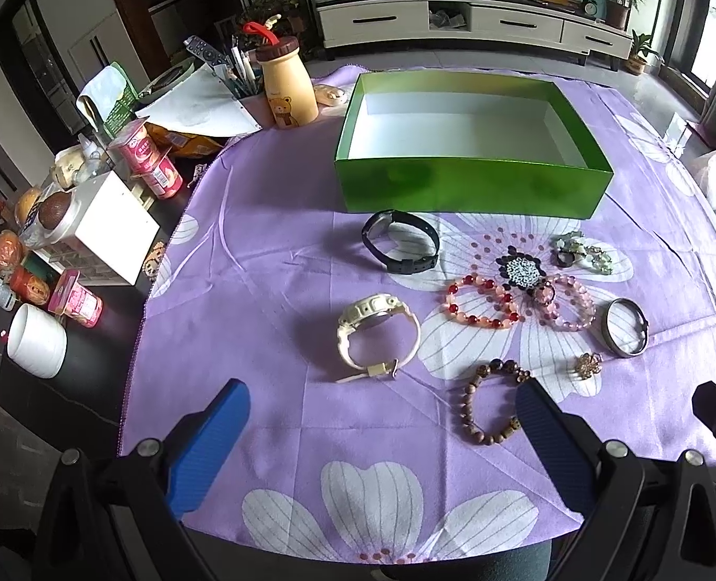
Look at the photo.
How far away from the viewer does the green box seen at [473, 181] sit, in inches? 11 in
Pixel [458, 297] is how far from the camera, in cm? 27 cm
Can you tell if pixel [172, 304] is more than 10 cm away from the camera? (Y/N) Y
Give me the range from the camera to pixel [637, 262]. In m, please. 0.25 m
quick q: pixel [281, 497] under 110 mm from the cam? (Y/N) N
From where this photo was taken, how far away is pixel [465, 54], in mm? 1422 mm
